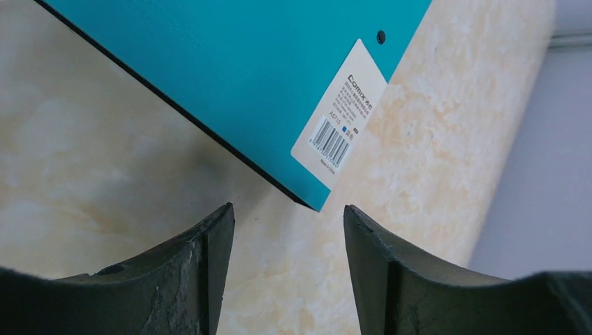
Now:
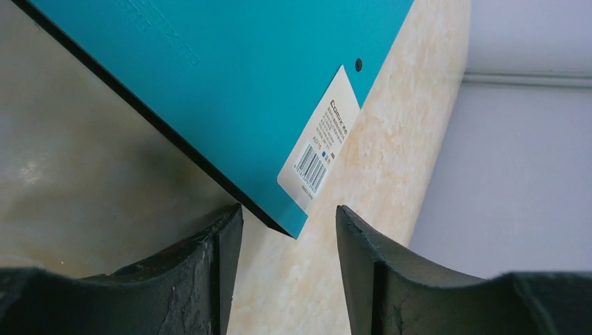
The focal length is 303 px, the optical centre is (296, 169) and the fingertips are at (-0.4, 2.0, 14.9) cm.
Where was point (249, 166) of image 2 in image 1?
[261, 140]
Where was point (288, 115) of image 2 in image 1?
[299, 91]
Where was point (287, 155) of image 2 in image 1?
[301, 130]
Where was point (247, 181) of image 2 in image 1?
[260, 154]
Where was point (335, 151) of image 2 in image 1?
[358, 126]
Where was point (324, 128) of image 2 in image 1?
[343, 103]
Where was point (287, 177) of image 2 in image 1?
[303, 151]
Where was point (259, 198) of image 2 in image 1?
[277, 173]
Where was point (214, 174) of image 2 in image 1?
[230, 149]
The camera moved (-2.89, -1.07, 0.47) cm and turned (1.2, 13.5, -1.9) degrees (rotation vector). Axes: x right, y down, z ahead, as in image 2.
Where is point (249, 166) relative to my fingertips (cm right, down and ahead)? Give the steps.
Match in image 1: (261, 140)
Lens distortion: small
Without the rotation = (261, 140) rotated by (-1.2, -13.5, 1.9) degrees = (186, 143)
Parallax in x = 186 − 249 = -63 px
Pixels from centre = 186 − 296 = -110 px
Depth = (focal length × move right − pixels from centre × move ahead) ÷ parallax = (303 × (-2.89) − (-110) × 0.47) ÷ (-63) = (-875.67 − (-51.7)) ÷ (-63) = -823.97 ÷ (-63) = 13.1 cm
Right of the camera = (x − centre x) × depth ÷ focal length = (249 − 296) × 13.1 ÷ 303 = -2.0 cm
Down from the camera = (y − centre y) × depth ÷ focal length = (166 − 169) × 13.1 ÷ 303 = -0.1 cm
From the fingertips = (right, down, depth) − fingertips = (-2.0, -0.1, 13.1) − (-0.4, 2.0, 14.9) = (-1.6, -2.1, -1.8) cm
Would the fingertips close on that exact spot? no
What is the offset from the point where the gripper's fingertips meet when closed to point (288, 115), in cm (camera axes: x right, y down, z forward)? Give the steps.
Match in image 1: (299, 91)
Lens distortion: small
Without the rotation = (299, 91) rotated by (-1.2, -13.5, 1.9) degrees = (229, 95)
Parallax in x = 229 − 288 = -59 px
Pixels from centre = 229 − 296 = -67 px
Depth = (focal length × move right − pixels from centre × move ahead) ÷ parallax = (303 × (-2.89) − (-67) × 0.47) ÷ (-59) = (-875.67 − (-31.49)) ÷ (-59) = -844.18 ÷ (-59) = 14.3 cm
Right of the camera = (x − centre x) × depth ÷ focal length = (288 − 296) × 14.3 ÷ 303 = -0.4 cm
Down from the camera = (y − centre y) × depth ÷ focal length = (115 − 169) × 14.3 ÷ 303 = -2.5 cm
From the fingertips = (right, down, depth) − fingertips = (-0.4, -2.5, 14.3) − (-0.4, 2.0, 14.9) = (0.0, -4.5, -0.6) cm
Would the fingertips close on that exact spot? no
